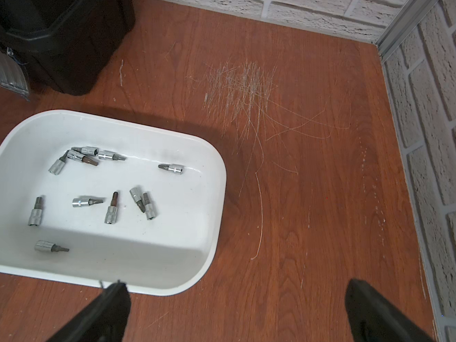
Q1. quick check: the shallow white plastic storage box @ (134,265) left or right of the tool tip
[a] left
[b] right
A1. [a]

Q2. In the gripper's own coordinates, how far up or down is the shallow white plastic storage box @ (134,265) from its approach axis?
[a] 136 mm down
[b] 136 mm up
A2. [a]

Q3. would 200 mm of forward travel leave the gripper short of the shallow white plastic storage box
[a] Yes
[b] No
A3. [b]

